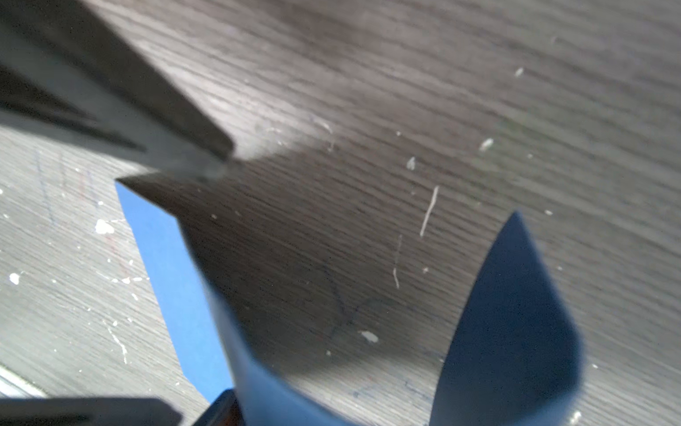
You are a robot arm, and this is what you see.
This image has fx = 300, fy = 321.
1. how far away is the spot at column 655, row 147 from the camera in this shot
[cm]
Approximately 7.0 centimeters.
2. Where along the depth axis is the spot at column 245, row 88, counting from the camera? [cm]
Roughly 10.2 centimeters from the viewpoint.
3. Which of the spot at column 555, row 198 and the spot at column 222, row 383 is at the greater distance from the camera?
The spot at column 222, row 383 is deeper.
